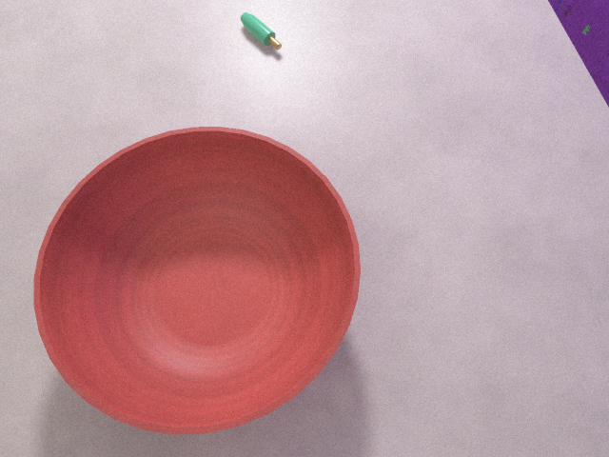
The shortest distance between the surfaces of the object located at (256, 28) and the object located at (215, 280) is 4.5 inches.
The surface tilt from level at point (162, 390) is 48°.
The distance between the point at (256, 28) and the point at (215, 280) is 7.7 inches.
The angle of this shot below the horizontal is 66°.
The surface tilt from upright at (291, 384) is 21°.
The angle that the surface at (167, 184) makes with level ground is 54°.
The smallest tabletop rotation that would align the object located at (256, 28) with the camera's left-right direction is 47°.
